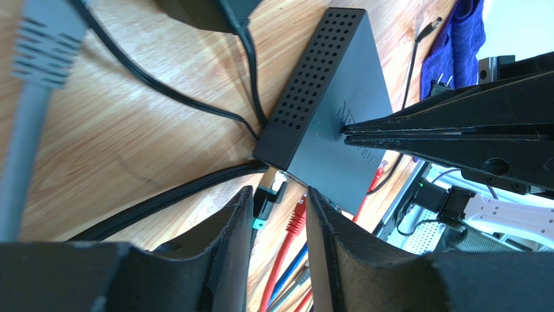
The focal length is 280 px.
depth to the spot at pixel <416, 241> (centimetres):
97.0
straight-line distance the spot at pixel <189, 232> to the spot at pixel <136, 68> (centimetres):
5.9
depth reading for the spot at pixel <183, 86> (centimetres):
11.5
